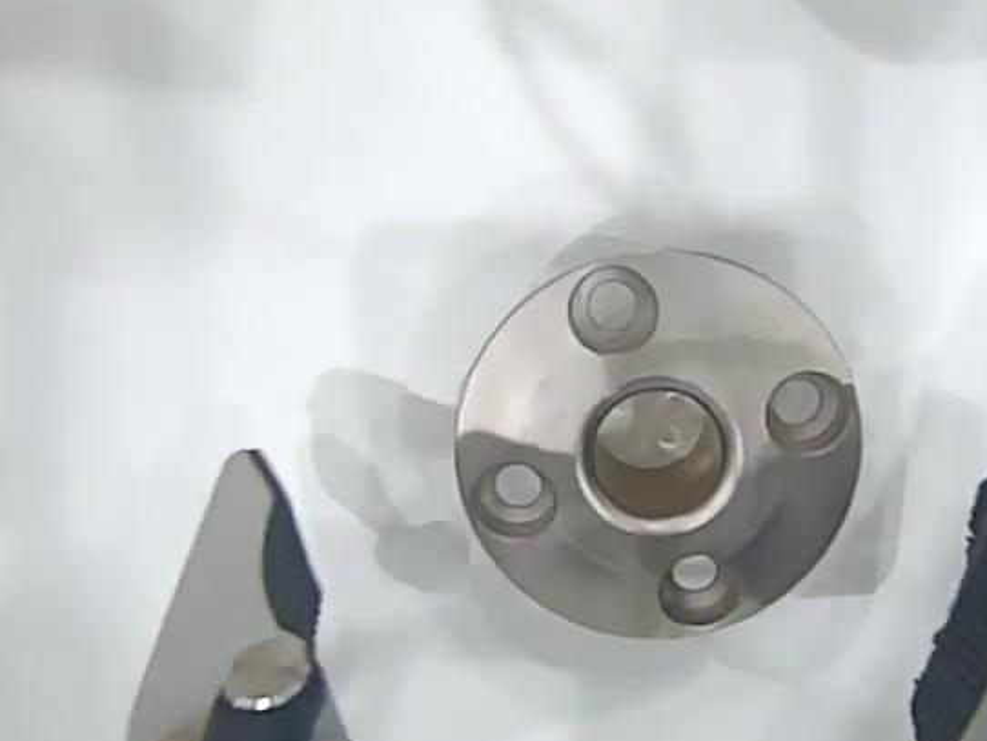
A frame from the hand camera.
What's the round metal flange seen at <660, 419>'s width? That'd be about 5.1 cm.
